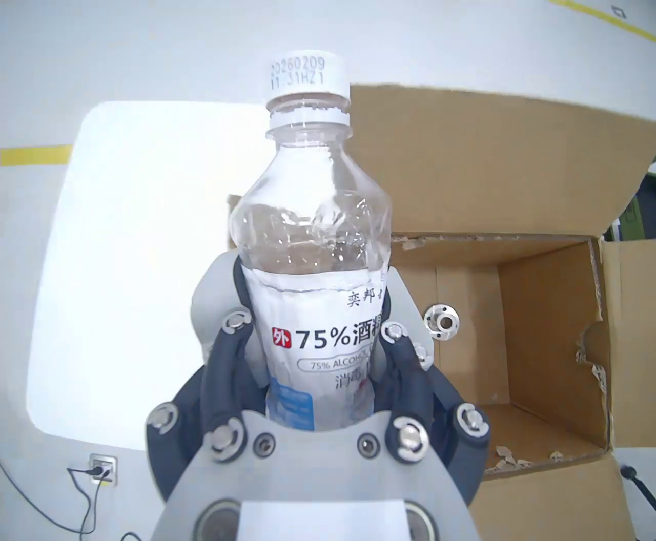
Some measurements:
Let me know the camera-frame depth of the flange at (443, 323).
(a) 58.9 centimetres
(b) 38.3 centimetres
b

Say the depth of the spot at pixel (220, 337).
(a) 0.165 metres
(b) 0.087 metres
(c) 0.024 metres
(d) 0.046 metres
b

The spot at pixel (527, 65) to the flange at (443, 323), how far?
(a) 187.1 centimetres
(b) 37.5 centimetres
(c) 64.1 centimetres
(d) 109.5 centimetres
c

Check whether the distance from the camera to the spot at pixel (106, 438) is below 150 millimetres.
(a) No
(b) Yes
a

